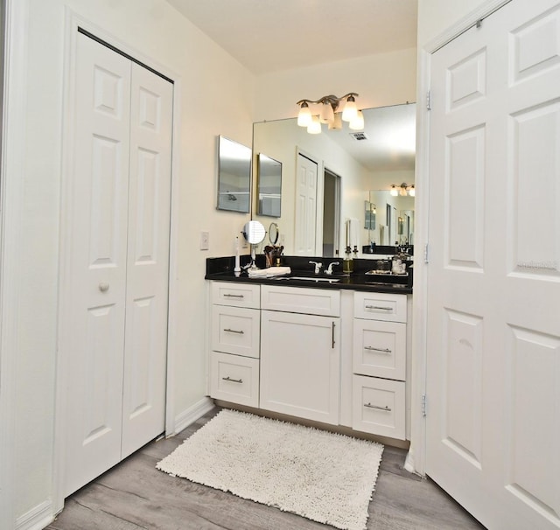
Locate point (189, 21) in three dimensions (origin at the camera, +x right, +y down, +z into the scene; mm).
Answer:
(-544, -1464, 2320)

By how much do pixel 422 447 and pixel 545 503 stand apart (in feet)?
2.01

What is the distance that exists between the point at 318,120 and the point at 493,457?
2.34 meters

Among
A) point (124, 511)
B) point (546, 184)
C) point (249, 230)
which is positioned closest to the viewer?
point (546, 184)

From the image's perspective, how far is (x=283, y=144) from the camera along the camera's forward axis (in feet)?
9.89

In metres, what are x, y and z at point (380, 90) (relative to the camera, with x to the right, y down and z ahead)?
(0.70, -1.22, 2.69)

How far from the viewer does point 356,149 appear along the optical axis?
278cm

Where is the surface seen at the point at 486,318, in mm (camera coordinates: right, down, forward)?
(822, 215, 1541)

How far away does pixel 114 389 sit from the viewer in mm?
1876

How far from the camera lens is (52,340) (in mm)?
1557

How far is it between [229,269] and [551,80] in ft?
6.85

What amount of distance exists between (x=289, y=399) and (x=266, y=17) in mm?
2269

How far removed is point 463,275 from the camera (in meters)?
1.65

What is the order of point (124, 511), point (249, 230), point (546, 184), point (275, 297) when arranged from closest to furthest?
point (546, 184) → point (124, 511) → point (275, 297) → point (249, 230)

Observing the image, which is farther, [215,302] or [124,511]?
[215,302]

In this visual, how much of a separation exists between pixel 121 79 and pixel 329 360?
182 centimetres

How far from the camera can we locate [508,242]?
1442 mm

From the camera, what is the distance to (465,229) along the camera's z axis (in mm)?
1631

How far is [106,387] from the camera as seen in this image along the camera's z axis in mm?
1830

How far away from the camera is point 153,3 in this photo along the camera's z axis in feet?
6.71

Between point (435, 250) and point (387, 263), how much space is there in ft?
2.97

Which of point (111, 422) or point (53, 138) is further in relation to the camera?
point (111, 422)

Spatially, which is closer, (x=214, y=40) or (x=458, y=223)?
(x=458, y=223)
